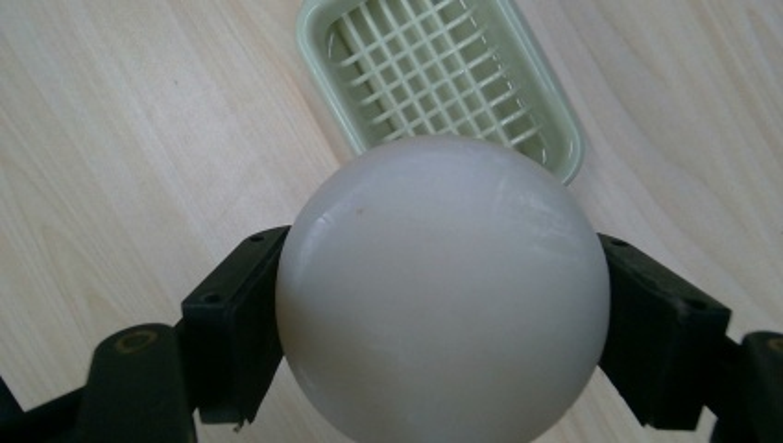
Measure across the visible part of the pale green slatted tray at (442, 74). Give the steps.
Real size ≈ 10.8 cm
Edge pixels: (303, 58), (564, 95)
Size in the image = sqrt((564 - 303)^2 + (95 - 58)^2) = 264 px
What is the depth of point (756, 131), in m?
0.188
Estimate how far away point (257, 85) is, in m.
0.199
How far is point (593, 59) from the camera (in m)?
0.189
